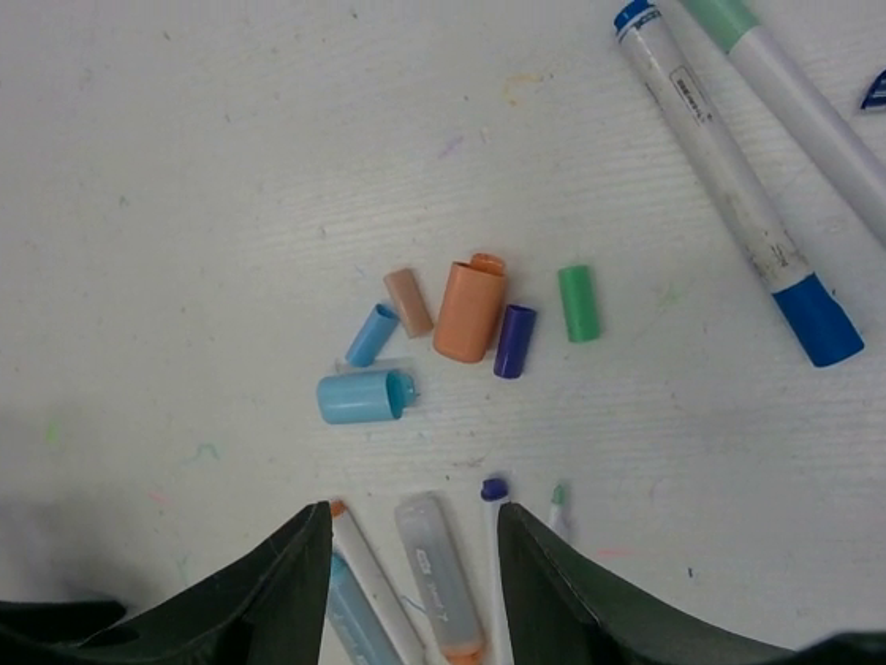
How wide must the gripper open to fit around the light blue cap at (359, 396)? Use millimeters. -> 23
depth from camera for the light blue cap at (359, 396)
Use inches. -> 11.3
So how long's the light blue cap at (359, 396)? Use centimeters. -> 4.7
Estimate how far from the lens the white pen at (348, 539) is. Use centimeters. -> 32.3
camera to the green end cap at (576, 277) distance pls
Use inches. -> 9.6
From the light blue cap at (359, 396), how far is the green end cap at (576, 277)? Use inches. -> 4.3
